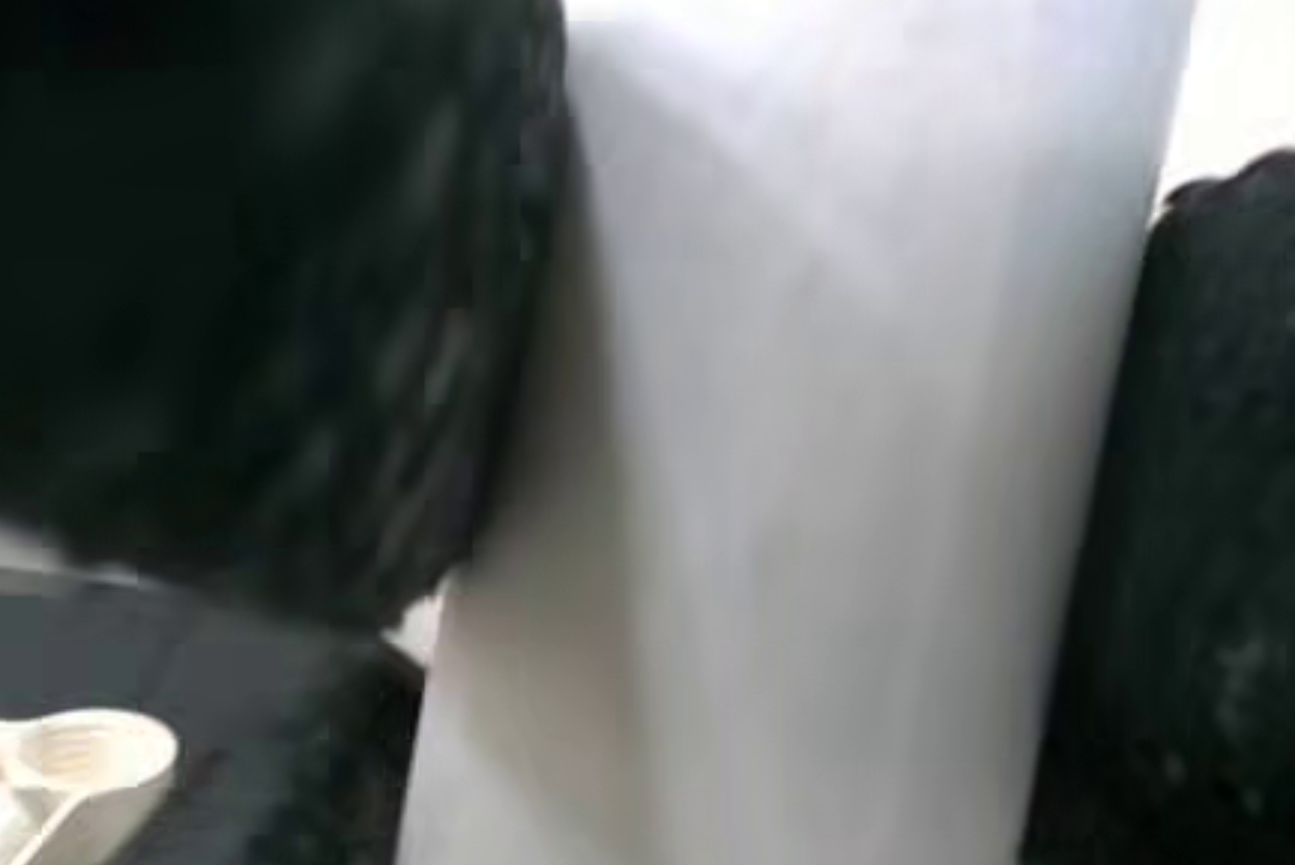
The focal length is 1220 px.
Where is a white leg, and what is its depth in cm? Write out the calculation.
Location: (740, 686)
Edge pixels: (493, 546), (1050, 642)
Apparent size = sqrt((1050 - 493)^2 + (642 - 546)^2) = 565 px
Real size: about 2.9 cm
Distance = focal length * real size / apparent size = 1220 * 2.9 / 565 = 6.3 cm
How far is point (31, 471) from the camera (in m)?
0.05
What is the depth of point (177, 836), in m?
0.07
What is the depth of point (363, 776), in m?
0.08
